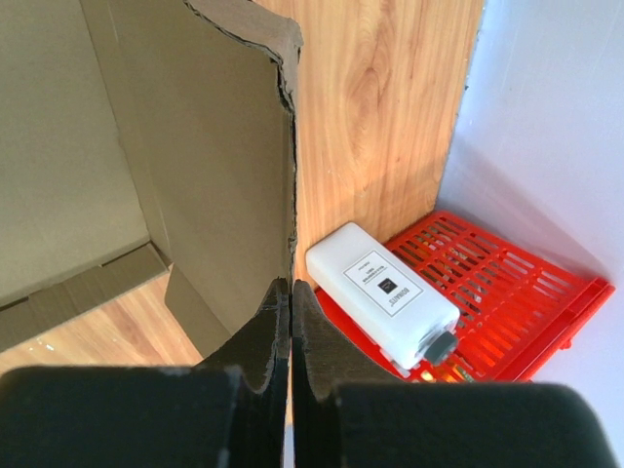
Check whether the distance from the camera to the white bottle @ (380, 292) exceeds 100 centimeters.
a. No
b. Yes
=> a. No
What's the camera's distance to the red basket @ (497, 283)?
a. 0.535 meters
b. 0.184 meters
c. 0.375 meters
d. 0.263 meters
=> a. 0.535 meters
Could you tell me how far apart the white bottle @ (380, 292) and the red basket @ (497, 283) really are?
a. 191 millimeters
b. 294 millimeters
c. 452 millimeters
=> a. 191 millimeters
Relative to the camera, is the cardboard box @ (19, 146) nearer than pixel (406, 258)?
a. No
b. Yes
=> b. Yes
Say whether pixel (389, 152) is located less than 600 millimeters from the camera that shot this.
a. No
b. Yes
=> b. Yes
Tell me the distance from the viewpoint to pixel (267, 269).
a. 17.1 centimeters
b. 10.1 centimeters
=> a. 17.1 centimeters
